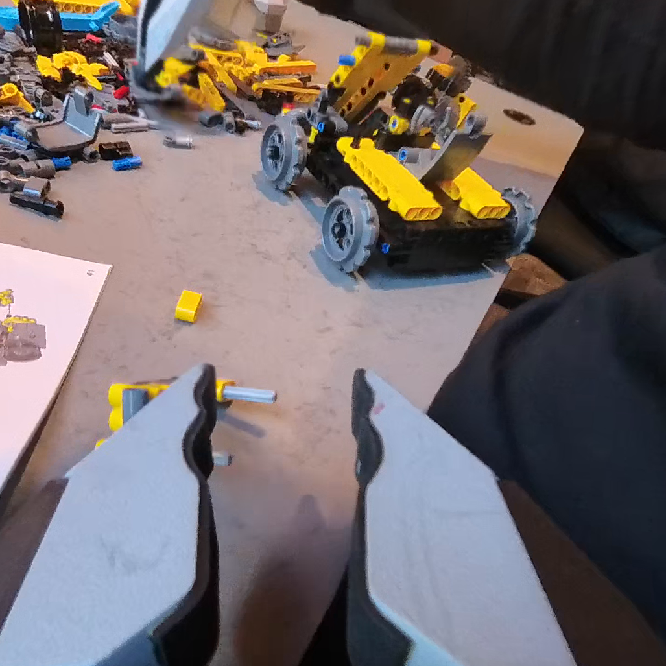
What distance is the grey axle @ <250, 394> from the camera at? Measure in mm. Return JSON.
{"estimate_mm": 181}

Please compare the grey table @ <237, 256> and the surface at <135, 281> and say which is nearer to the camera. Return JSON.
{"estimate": "surface at <135, 281>"}

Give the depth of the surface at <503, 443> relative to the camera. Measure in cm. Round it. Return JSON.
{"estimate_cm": 18}

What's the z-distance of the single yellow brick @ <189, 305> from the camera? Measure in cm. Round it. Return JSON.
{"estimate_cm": 22}

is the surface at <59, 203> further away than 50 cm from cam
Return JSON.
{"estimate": false}

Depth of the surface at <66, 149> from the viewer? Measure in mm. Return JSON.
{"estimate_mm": 282}

